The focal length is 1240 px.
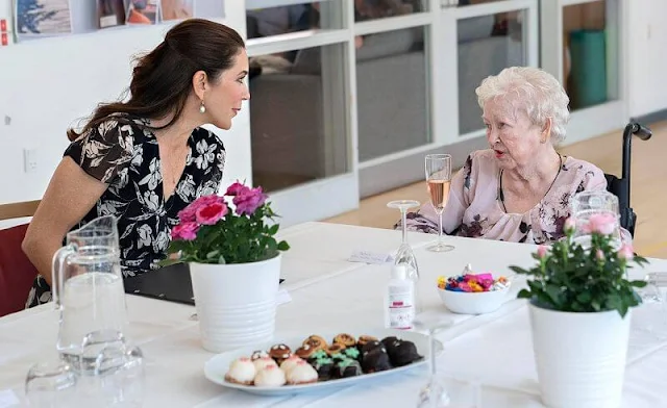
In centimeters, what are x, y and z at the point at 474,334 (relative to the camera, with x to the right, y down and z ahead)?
(26, 24, 228)

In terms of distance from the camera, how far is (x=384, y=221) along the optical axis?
20.9 ft

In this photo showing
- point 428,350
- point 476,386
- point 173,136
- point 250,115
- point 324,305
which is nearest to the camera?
point 476,386

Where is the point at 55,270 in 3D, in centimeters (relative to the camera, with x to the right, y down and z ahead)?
(-46, 11, 205)

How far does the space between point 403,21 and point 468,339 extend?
5.05 meters

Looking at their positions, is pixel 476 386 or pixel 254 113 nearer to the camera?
pixel 476 386

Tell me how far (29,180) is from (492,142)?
2206mm

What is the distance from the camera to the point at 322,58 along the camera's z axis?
6.53 m

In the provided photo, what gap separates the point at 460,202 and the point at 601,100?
5.78 m

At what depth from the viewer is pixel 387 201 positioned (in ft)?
22.6

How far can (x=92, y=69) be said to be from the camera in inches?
199

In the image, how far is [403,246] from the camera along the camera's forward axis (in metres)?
2.61

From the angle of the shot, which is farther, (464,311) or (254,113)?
(254,113)

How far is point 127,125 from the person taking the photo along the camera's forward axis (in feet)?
10.4

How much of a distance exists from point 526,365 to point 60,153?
3.27 m

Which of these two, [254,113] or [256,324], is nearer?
[256,324]

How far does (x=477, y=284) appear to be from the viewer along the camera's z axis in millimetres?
2420

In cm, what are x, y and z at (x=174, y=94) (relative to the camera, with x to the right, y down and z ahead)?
(-41, -29, 322)

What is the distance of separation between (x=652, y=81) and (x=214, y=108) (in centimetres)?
662

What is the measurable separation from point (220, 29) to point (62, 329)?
1375 millimetres

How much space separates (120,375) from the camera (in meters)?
1.87

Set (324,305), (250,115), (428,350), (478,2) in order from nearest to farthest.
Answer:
(428,350) → (324,305) → (250,115) → (478,2)

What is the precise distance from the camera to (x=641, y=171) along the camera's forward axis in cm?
744
